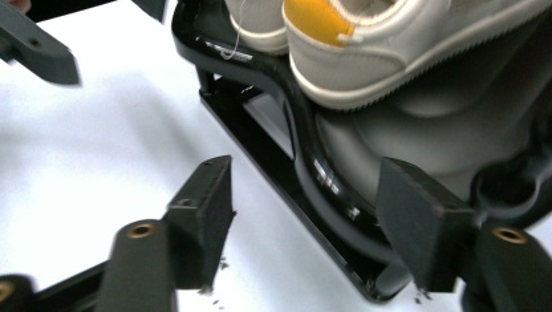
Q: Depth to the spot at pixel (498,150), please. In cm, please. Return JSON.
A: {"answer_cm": 12.8}
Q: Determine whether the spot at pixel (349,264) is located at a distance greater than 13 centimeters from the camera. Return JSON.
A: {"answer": true}
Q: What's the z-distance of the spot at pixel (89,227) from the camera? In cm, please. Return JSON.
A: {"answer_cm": 24.0}
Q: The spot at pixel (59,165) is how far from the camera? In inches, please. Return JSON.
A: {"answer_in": 10.9}
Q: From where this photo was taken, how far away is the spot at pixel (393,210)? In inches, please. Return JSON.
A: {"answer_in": 3.5}
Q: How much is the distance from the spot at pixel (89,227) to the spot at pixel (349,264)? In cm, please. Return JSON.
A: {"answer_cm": 21.1}
